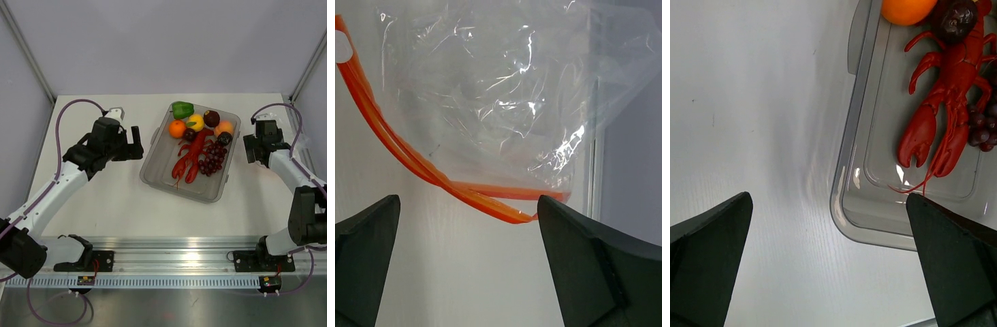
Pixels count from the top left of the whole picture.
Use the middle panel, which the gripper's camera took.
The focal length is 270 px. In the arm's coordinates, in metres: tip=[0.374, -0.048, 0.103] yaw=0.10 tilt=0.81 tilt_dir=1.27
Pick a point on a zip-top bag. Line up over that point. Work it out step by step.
Zip-top bag: at (509, 102)
Spot straight below the gripper: (428, 175)
Gap right in the picture ≈ 0.080 m
Gap up in the picture ≈ 0.065 m
Picture right, in the arm's axes = (cos(yaw), sin(yaw)) = (cos(0.10), sin(0.10)) = (0.995, 0.100)
Picture up, in the arm's axes = (-sin(yaw), cos(yaw)) = (-0.100, 0.995)
Move = gap right * picture right + gap up * picture up = 0.080 * (0.995, 0.100) + 0.065 * (-0.100, 0.995) = (0.073, 0.073) m
Target = tip + move = (0.374, -0.048) + (0.073, 0.073) = (0.447, 0.025) m
Length of the move = sqrt(0.073^2 + 0.073^2) = 0.103 m
Already lined up (within 0.02 m)? 0.103 >= 0.02, so no
